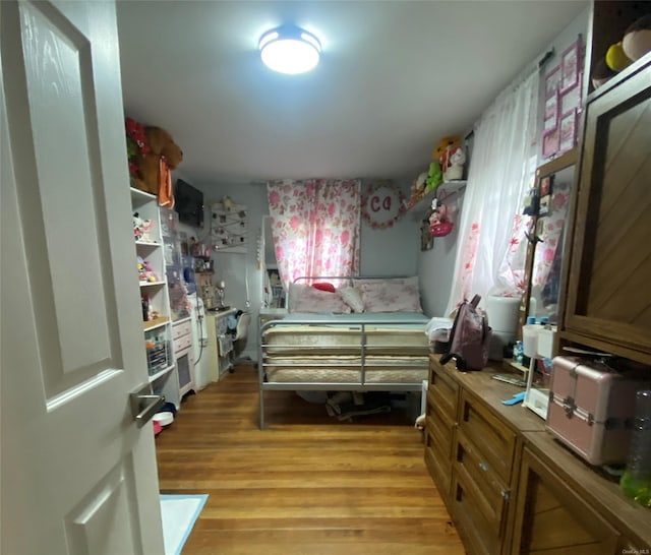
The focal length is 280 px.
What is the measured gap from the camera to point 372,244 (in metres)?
3.69

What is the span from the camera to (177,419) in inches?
95.6

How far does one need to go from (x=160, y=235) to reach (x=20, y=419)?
2237mm

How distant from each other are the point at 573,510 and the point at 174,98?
2.57 meters

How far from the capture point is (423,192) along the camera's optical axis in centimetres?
266

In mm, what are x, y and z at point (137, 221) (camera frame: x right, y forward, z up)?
(-1475, 2225, 444)

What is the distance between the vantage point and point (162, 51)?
1.39 metres

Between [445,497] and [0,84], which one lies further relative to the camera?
[445,497]

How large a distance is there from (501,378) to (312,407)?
1.78m

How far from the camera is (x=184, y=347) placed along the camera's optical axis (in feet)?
8.91

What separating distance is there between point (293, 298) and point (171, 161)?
1781 mm

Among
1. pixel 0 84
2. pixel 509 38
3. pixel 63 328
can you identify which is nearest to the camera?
pixel 0 84

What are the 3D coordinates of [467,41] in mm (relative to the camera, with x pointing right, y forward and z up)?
(661, 1319, 1102)

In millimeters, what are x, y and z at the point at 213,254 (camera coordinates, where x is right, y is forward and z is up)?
(-1472, 3709, 300)

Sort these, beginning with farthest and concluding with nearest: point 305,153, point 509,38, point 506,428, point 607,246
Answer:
point 305,153 → point 509,38 → point 506,428 → point 607,246

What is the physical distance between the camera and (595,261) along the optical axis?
798 mm

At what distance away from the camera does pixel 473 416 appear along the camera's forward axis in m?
1.24

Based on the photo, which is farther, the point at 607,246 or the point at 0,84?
the point at 607,246

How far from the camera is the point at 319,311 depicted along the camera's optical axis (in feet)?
10.4

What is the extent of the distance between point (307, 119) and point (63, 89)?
1734mm

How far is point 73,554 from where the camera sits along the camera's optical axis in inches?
20.7

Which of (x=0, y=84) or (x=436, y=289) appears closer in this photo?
(x=0, y=84)

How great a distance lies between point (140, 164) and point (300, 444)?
96.1 inches
